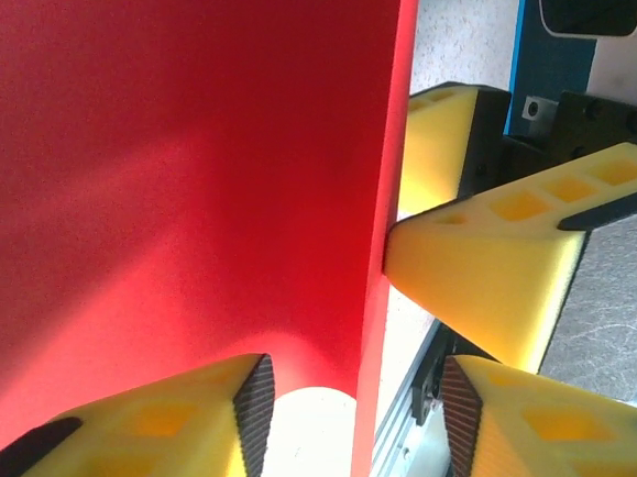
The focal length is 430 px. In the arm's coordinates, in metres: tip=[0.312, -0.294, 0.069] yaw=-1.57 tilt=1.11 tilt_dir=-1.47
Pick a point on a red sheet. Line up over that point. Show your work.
Red sheet: at (130, 243)
Spot straight below the gripper: (171, 307)
Gap right in the picture ≈ -0.008 m
Gap up in the picture ≈ 0.023 m
Picture right, in the arm's axes = (cos(yaw), sin(yaw)) = (cos(-1.57), sin(-1.57)) = (0.001, -1.000)
Picture up, in the arm's axes = (-sin(yaw), cos(yaw)) = (1.000, 0.001)
Move = gap right × picture right + gap up × picture up = -0.008 × (0.001, -1.000) + 0.023 × (1.000, 0.001) = (0.023, 0.008) m
Target = tip + move = (0.312, -0.294) + (0.023, 0.008) = (0.335, -0.286) m
Length of the move = √(0.023² + 0.008²) = 0.024 m
Lined up before moving (within 0.02 m)? 0.024 ≥ 0.02, so no
